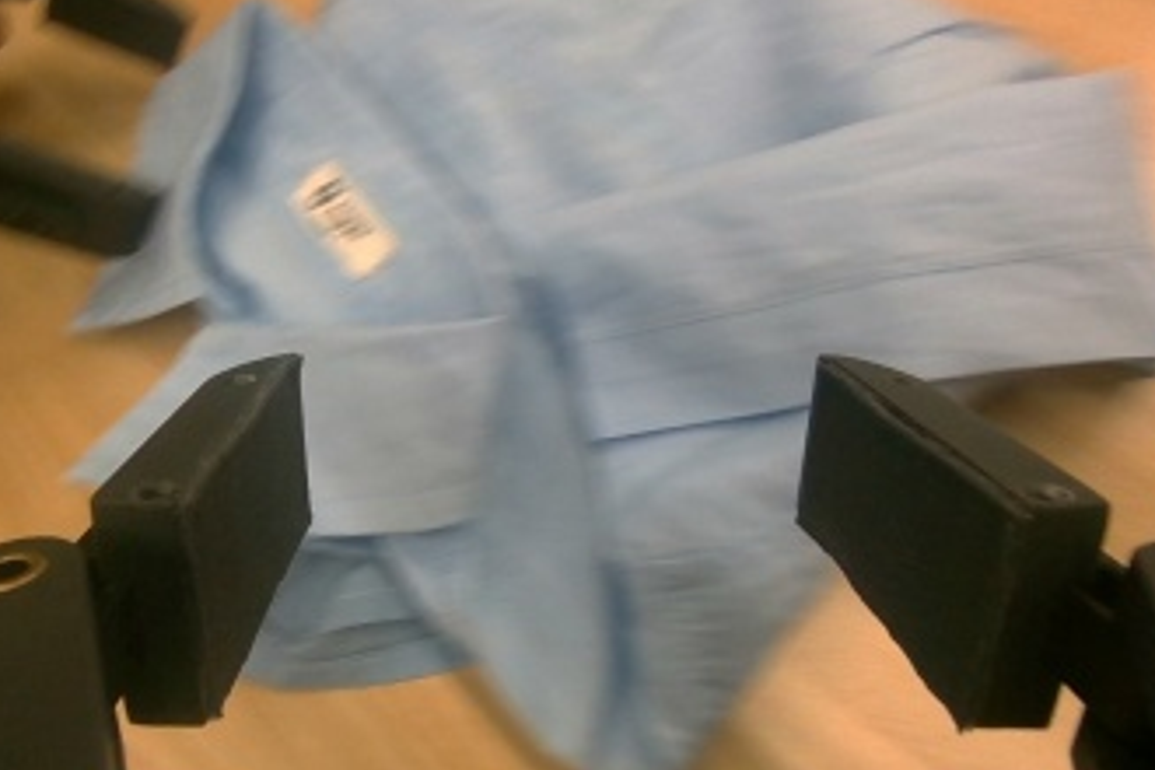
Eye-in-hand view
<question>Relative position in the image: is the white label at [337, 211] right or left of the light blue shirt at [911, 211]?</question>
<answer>left</answer>
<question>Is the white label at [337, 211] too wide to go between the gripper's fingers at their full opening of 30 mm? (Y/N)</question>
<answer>N</answer>
